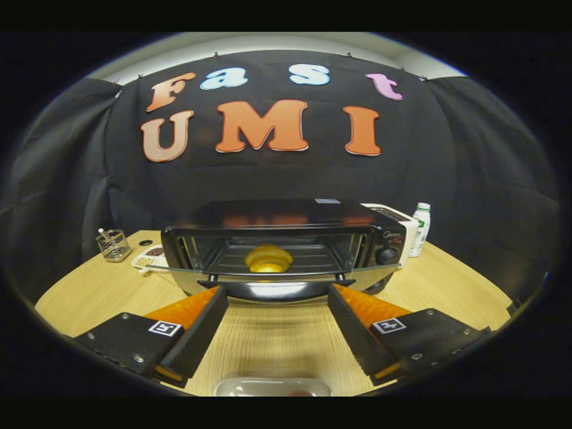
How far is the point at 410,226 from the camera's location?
37.2 centimetres

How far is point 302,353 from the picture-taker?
0.210 meters

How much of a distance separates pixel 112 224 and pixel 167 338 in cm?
118.3

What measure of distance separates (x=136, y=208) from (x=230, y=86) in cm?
84.7

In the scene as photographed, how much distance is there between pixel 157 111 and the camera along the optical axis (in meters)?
0.646

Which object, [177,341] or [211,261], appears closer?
[177,341]

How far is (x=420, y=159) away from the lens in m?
0.718

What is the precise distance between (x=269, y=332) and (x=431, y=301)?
0.351 metres

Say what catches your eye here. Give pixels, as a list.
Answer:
- black toaster oven (281, 239)

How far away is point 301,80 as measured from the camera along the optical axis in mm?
630

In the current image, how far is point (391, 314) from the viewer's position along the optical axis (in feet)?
0.294

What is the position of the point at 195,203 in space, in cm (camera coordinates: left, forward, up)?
(40.7, 81.5, 6.1)

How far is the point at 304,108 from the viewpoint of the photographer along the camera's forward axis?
0.678 m

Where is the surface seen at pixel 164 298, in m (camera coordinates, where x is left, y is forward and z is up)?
(0.249, 0.306, -0.197)

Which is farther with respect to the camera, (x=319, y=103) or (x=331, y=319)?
(x=319, y=103)

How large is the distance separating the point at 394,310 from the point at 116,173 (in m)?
1.219

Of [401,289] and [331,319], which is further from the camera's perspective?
[401,289]

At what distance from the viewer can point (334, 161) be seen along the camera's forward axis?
754 millimetres
